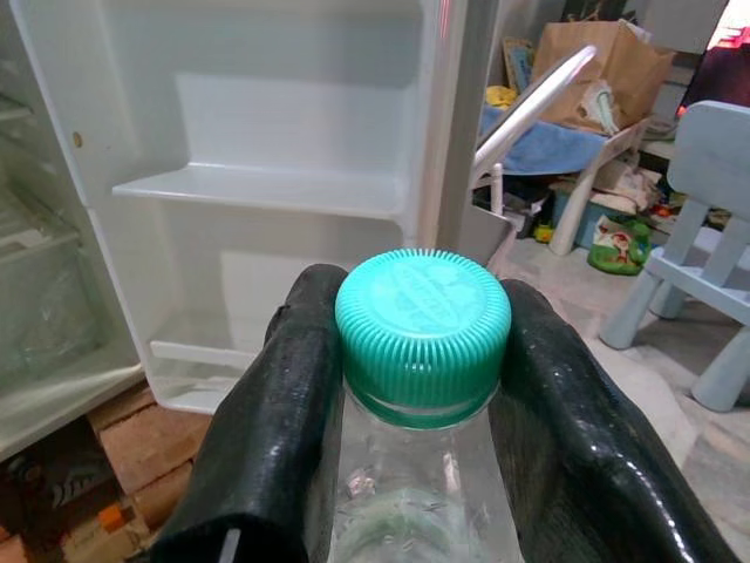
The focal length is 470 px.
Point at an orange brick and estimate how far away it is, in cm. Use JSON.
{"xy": [147, 445], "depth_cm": 74.5}
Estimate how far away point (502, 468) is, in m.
0.082
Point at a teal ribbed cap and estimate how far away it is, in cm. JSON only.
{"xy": [423, 316], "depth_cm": 7.6}
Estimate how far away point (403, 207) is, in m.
0.478
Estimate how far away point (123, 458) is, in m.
0.727
